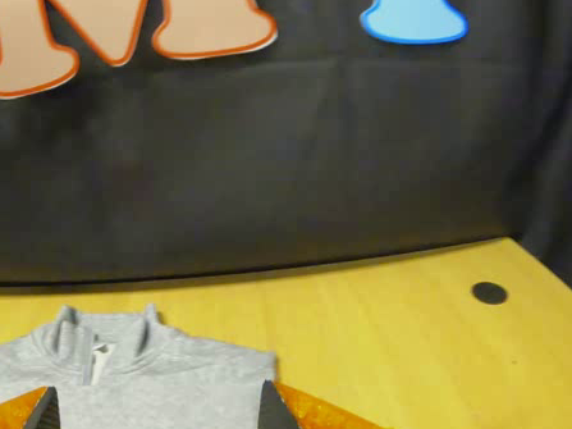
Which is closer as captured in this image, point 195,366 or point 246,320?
point 195,366

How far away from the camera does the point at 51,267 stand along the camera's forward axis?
50.7cm

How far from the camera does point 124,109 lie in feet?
1.504

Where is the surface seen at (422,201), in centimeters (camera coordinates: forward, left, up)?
(63.1, -22.0, 2.3)

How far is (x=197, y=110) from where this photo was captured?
1.598 feet

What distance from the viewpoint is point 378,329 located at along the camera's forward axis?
472 millimetres

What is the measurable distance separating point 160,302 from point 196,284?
2.47 inches

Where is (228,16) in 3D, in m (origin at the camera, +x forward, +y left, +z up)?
(0.459, 0.054, 0.280)

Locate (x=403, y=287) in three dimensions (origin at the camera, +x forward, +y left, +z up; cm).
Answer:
(56.1, -17.1, -11.2)

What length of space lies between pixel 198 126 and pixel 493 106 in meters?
0.495

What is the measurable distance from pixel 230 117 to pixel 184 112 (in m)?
0.058

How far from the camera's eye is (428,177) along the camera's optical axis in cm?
61.8

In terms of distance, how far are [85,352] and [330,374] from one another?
0.276m

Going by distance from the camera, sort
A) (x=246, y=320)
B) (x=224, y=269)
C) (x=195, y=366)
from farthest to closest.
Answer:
(x=224, y=269), (x=246, y=320), (x=195, y=366)

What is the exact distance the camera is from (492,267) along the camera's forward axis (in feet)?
2.027

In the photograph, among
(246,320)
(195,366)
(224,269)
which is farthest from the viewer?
(224,269)

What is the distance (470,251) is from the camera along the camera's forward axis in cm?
66.4

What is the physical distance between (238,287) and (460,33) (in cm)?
56.9

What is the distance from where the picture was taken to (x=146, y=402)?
0.335 metres

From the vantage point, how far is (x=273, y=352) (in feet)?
1.363

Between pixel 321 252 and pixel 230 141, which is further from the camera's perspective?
pixel 321 252

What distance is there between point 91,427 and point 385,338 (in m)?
0.332
